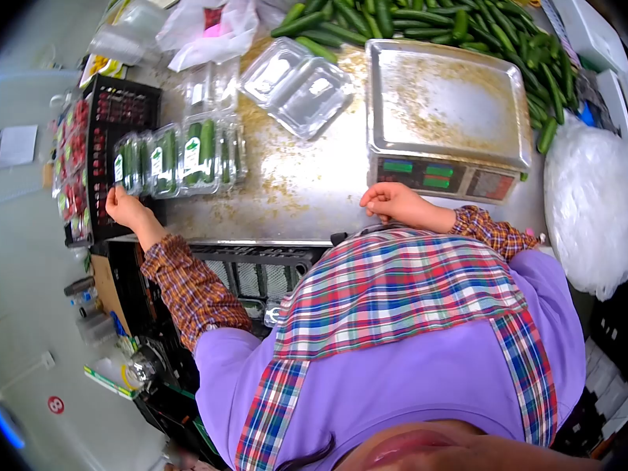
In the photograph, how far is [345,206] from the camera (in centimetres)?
52.3

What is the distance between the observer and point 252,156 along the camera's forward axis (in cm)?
55.5

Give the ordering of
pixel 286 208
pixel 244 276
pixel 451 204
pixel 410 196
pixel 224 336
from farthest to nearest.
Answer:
1. pixel 244 276
2. pixel 286 208
3. pixel 451 204
4. pixel 410 196
5. pixel 224 336

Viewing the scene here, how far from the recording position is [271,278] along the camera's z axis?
0.757 metres

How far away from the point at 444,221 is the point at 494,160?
0.563 feet

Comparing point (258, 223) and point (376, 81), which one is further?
point (258, 223)

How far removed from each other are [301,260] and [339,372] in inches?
12.38

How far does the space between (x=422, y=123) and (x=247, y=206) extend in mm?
437

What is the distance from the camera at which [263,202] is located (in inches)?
22.37

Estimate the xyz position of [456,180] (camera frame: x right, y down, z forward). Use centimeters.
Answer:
(28.3, -11.1, 40.8)

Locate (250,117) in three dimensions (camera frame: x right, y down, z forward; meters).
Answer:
(-0.159, -0.294, 0.534)

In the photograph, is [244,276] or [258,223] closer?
[258,223]

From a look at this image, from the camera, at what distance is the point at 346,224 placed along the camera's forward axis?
0.529 meters

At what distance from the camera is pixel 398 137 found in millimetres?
372

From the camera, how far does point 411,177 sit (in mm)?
436

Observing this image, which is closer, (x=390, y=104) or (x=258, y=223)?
(x=390, y=104)

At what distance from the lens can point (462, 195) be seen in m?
0.429

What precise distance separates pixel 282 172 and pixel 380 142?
0.249m

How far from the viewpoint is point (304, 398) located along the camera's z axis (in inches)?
6.77

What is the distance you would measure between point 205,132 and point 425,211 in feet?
1.440

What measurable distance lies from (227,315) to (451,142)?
48.0 cm

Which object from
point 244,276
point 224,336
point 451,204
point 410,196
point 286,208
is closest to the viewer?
point 224,336

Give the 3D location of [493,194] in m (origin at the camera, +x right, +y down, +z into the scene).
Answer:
(0.381, -0.088, 0.401)
